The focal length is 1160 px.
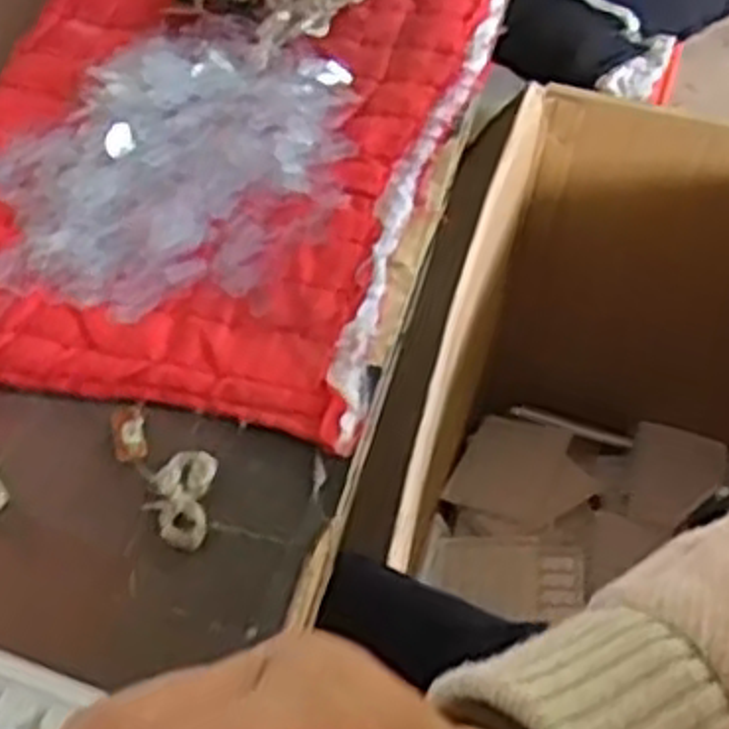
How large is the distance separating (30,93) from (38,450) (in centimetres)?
20.0

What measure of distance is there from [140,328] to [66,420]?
0.162 feet

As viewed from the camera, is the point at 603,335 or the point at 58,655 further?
the point at 603,335

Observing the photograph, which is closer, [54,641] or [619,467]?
[54,641]

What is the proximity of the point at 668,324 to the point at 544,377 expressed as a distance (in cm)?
14.5

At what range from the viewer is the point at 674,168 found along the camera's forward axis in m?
0.942

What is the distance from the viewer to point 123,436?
1.464ft

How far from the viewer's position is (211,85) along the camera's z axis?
1.830 feet

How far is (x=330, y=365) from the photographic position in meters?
0.473

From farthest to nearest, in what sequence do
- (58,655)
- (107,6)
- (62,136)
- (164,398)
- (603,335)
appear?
(603,335)
(107,6)
(62,136)
(164,398)
(58,655)

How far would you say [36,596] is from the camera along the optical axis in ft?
1.374

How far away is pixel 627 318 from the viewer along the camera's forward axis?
110.1 centimetres

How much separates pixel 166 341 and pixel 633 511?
2.655ft

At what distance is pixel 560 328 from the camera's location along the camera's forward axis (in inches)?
44.40

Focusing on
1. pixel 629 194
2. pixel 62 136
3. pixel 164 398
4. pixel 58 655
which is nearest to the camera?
pixel 58 655

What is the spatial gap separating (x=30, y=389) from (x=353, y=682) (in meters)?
0.263

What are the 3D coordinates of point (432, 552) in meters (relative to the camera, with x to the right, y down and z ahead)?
(0.065, 0.180, 1.133)

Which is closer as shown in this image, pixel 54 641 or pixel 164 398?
pixel 54 641

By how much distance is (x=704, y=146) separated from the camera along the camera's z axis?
915 millimetres

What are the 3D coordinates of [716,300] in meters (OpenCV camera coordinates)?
(0.322, -0.059, 1.058)

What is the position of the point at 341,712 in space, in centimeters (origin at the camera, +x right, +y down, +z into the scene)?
(-0.4, 6.8, 23.3)

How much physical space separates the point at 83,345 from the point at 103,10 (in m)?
0.213

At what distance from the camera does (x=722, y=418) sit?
1.166 metres
